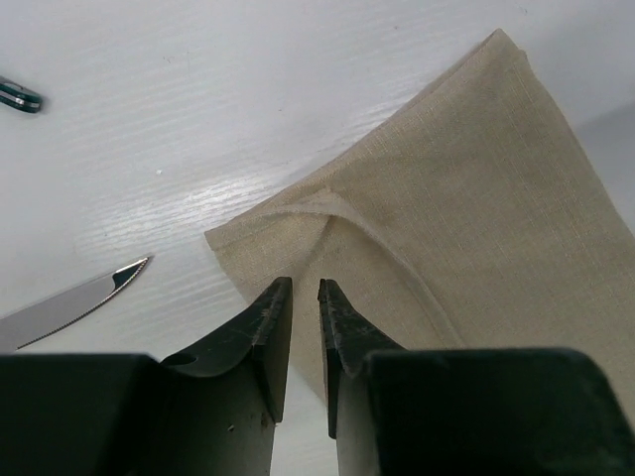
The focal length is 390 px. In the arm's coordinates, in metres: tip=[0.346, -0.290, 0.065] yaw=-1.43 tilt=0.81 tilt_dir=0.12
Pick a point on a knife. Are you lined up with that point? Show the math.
Knife: at (27, 326)
Spot straight below the gripper: (306, 267)
Gap right in the picture: about -0.146 m
Gap up in the picture: about -0.031 m
Picture right, in the arm's axes = (cos(yaw), sin(yaw)) = (cos(-1.43), sin(-1.43)) = (0.140, -0.990)
Picture up, in the arm's axes = (-sin(yaw), cos(yaw)) = (0.990, 0.140)
Move = gap right * picture right + gap up * picture up = -0.146 * (0.140, -0.990) + (-0.031) * (0.990, 0.140) = (-0.051, 0.140) m
New position = tip + move = (0.346, -0.290) + (-0.051, 0.140) = (0.295, -0.150) m
Distance to move = sqrt((-0.051)^2 + 0.140^2) = 0.149 m
Lined up (within 0.02 m)? 0.149 >= 0.02, so no
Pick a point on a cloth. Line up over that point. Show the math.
Cloth: at (466, 225)
Spot straight below the gripper: (306, 267)
Gap right in the picture: about 0.082 m
Gap up in the picture: about 0.021 m
Picture right, in the arm's axes = (cos(yaw), sin(yaw)) = (cos(-1.43), sin(-1.43)) = (0.140, -0.990)
Picture up, in the arm's axes = (-sin(yaw), cos(yaw)) = (0.990, 0.140)
Move = gap right * picture right + gap up * picture up = 0.082 * (0.140, -0.990) + 0.021 * (0.990, 0.140) = (0.032, -0.078) m
New position = tip + move = (0.346, -0.290) + (0.032, -0.078) = (0.378, -0.368) m
Distance to move = sqrt(0.032^2 + (-0.078)^2) = 0.084 m
Lined up before moving (within 0.02 m)? 0.084 >= 0.02, so no
